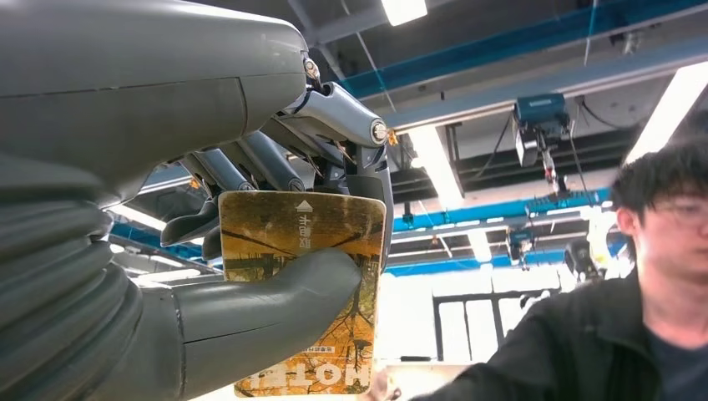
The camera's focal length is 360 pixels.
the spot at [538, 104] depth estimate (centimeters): 231.0
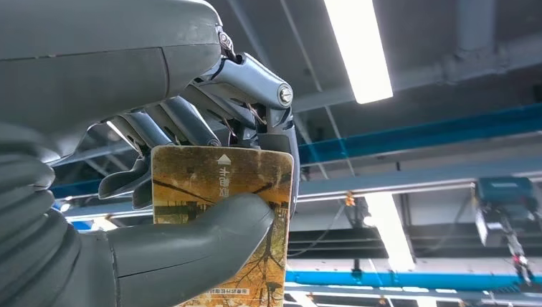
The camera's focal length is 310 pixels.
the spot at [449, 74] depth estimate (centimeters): 197.0
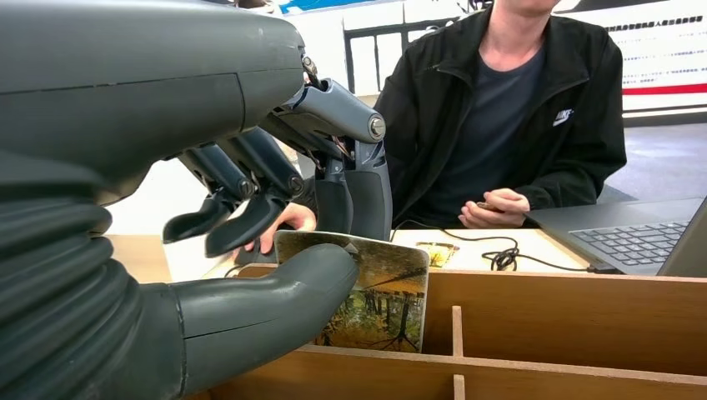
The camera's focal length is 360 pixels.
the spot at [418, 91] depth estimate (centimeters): 76.2
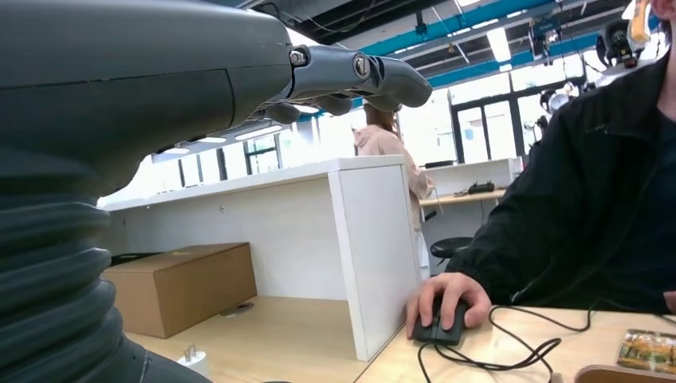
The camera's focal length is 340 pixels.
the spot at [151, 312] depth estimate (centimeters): 63.0
